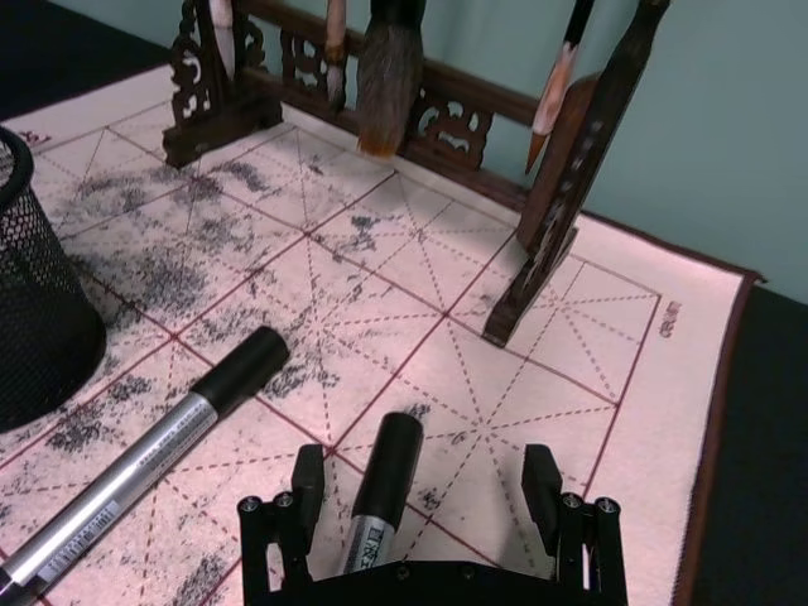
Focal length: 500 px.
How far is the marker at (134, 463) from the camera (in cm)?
18.2
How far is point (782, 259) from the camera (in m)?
0.32
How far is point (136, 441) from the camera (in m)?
0.19
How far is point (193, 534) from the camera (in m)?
0.18
